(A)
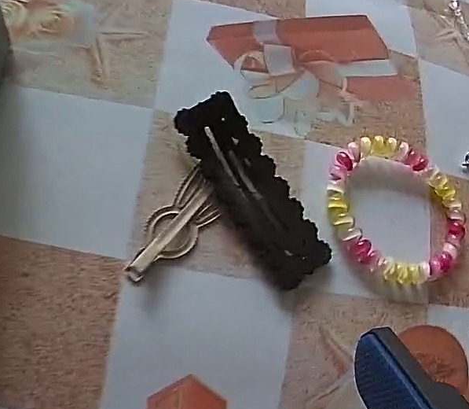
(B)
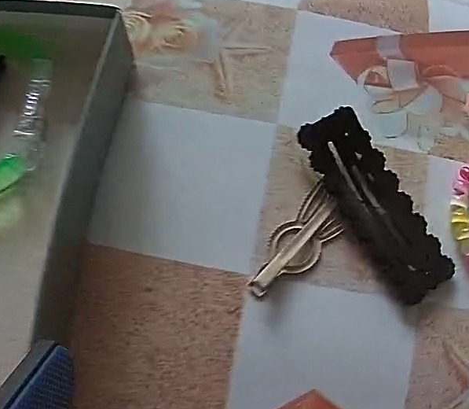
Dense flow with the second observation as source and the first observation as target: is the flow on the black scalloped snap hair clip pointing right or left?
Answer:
Left.
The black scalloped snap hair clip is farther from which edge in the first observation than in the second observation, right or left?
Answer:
Right.
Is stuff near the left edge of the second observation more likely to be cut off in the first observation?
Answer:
Yes.
